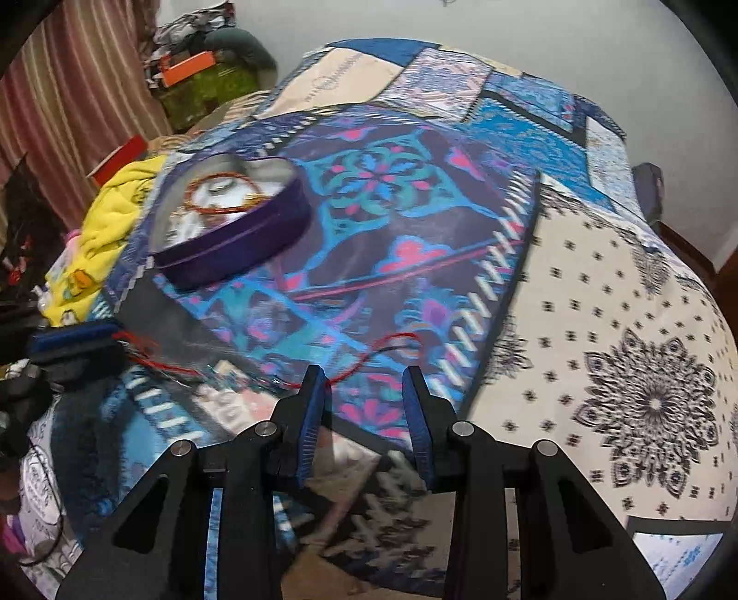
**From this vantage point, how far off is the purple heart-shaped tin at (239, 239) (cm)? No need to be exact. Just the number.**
14

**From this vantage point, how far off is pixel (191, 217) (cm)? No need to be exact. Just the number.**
15

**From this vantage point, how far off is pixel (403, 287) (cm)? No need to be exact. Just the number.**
15

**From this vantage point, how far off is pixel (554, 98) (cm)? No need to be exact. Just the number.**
37

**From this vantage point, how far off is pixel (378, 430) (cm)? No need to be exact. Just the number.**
11

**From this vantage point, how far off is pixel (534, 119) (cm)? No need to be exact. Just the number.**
37

